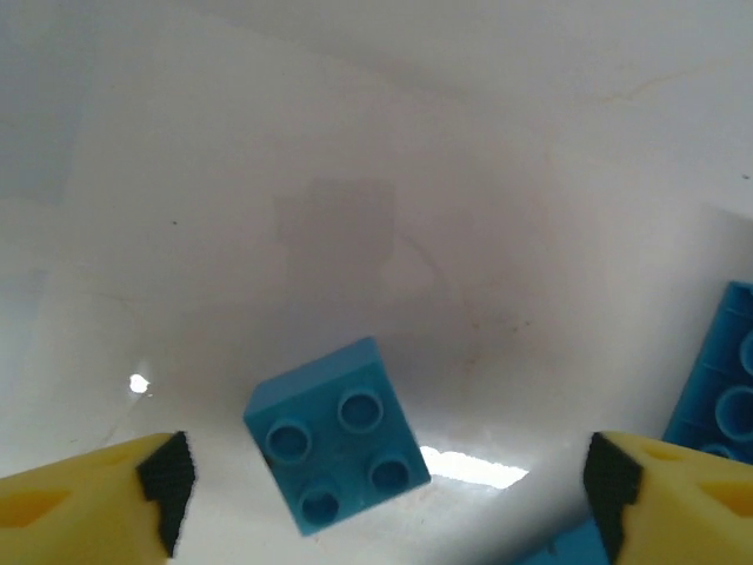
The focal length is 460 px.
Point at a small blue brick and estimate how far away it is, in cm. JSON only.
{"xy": [335, 450], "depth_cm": 9.8}
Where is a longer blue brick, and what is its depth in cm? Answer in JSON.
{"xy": [718, 377], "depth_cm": 11.8}
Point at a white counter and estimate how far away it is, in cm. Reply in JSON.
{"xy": [471, 177], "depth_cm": 11.3}
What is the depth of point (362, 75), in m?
0.108
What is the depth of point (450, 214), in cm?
11.4
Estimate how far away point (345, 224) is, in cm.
11.2
